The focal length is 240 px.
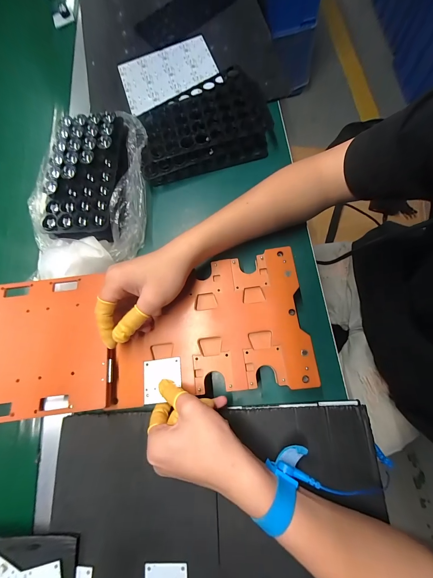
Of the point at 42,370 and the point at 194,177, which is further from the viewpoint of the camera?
the point at 194,177

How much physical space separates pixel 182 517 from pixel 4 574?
0.619 ft

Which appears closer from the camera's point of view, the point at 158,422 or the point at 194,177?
the point at 158,422

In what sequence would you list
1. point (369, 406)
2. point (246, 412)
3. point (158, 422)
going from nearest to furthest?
point (158, 422) < point (246, 412) < point (369, 406)

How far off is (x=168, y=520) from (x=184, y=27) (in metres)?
0.85

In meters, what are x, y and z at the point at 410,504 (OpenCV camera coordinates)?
(0.668, 0.740, 0.818)

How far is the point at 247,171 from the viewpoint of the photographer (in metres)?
0.40

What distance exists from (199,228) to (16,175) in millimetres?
1266

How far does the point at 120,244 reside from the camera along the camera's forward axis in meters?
0.34

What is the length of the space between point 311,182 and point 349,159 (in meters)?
0.04

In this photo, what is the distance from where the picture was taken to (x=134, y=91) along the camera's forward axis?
43.8 cm

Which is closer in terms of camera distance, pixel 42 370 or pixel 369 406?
pixel 42 370

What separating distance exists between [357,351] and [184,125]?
506 mm

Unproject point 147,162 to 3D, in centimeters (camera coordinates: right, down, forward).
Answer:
(-10.6, -19.6, 36.8)

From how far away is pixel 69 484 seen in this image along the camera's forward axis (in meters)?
0.28

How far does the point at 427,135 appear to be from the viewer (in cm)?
20.6

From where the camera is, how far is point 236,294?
0.980 feet

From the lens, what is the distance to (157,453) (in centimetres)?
21.8

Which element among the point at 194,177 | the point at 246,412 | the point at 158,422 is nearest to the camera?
the point at 158,422

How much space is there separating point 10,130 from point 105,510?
1.34 m

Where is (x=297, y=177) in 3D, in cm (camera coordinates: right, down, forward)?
(10.1, -13.9, 29.5)

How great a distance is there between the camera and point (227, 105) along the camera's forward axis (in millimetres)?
371

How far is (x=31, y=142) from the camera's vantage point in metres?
1.03
